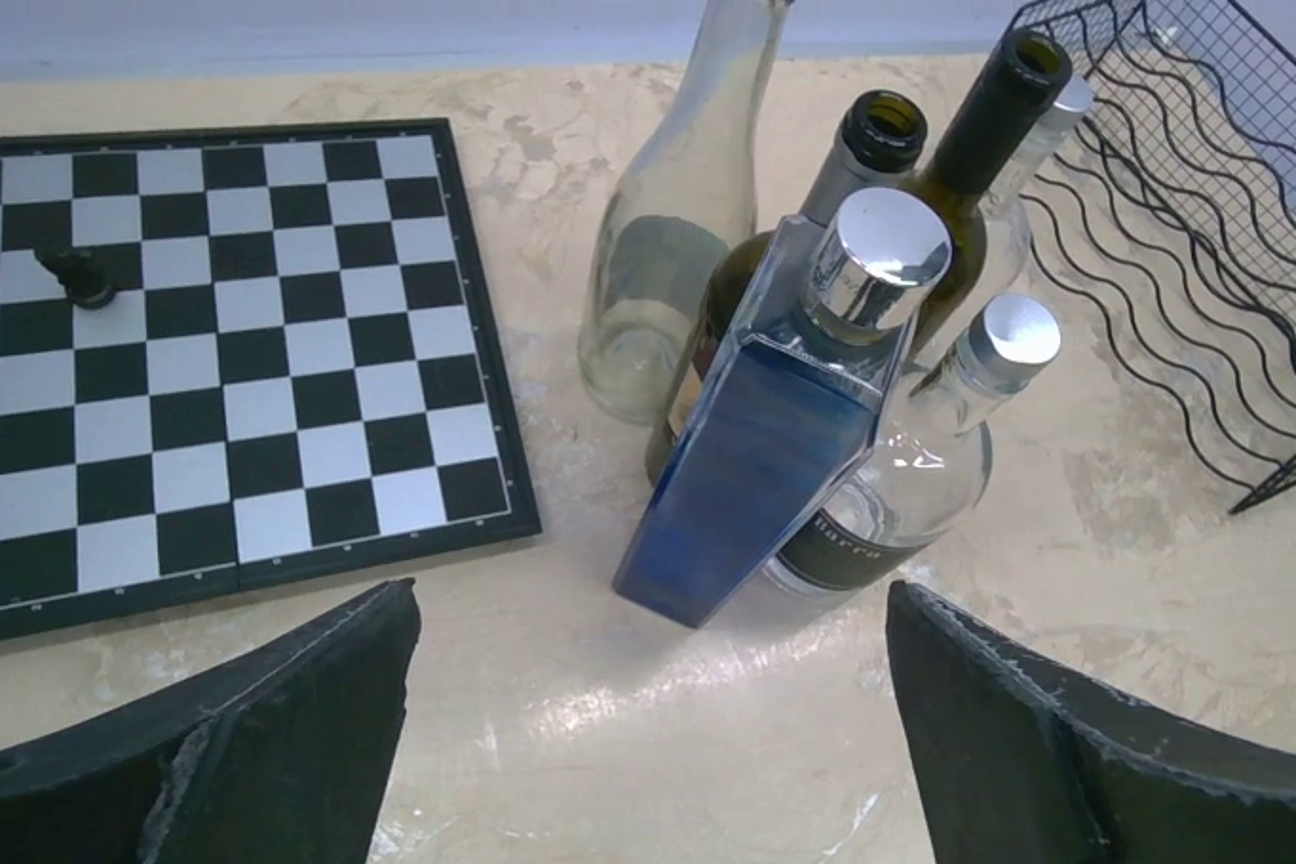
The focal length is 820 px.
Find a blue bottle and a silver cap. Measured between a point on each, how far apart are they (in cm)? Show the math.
Blue bottle: at (774, 441), depth ≈ 27.5 cm
Silver cap: at (880, 261), depth ≈ 21.6 cm
Difference across the image ≈ 5.2 cm
Depth difference = 27.5 − 21.6 = 5.9 cm
Straight-line distance = √(difference across the image² + depth difference²) = √(5.2² + 5.9²) = 7.9 cm
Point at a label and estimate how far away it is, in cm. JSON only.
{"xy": [825, 555], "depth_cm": 43.4}
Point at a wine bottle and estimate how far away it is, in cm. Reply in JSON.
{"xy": [880, 133], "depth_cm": 26.8}
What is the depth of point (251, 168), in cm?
52.3
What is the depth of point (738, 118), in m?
0.342
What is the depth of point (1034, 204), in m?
0.701
